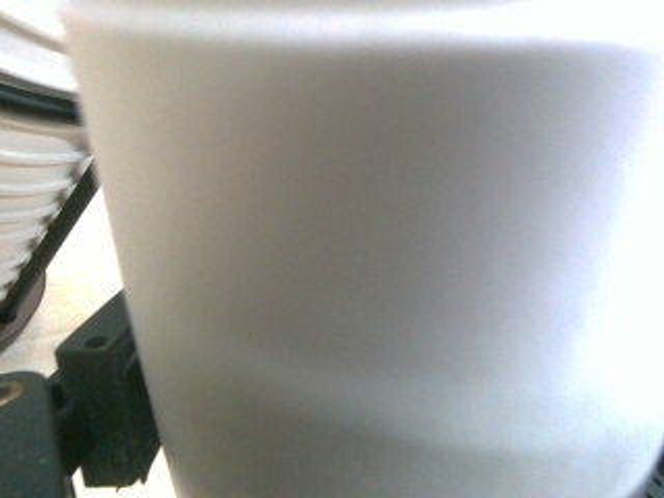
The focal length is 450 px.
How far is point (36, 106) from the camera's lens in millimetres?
119

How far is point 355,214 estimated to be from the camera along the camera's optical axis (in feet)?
0.140

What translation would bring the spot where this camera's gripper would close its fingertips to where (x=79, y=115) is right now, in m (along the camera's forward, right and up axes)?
(0.016, -0.084, 0.046)

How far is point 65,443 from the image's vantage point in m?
0.064

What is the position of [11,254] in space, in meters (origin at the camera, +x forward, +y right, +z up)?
(0.165, -0.116, -0.002)

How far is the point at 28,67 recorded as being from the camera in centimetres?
11.4

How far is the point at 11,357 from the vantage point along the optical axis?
197 mm

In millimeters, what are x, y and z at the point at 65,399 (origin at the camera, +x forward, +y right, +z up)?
(68, -40, -23)

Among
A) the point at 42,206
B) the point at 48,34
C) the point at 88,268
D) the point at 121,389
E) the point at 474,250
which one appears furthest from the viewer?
the point at 88,268

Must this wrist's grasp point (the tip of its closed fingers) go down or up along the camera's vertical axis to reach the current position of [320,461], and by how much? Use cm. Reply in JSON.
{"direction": "down", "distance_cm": 1.9}

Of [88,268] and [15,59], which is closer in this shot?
[15,59]

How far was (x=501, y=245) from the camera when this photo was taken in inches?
1.69

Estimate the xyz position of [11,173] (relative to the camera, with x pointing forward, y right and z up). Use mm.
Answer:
(136, -96, 23)

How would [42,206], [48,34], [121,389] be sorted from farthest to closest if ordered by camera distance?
1. [42,206]
2. [48,34]
3. [121,389]

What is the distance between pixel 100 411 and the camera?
0.068 metres

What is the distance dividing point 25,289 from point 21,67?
0.349 feet

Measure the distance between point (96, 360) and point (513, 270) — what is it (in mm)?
58

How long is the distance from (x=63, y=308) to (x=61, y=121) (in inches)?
5.31

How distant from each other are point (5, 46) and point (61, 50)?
0.038 feet

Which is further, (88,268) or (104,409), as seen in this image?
(88,268)

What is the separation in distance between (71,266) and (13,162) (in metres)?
0.133

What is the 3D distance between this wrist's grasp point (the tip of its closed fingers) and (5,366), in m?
0.176

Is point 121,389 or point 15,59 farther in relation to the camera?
point 15,59

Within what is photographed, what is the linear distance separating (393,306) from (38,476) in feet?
0.143

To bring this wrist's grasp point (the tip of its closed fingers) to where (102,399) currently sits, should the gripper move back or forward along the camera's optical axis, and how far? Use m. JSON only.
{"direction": "back", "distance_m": 0.046}

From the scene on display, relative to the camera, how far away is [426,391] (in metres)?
0.051

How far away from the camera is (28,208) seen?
151 mm
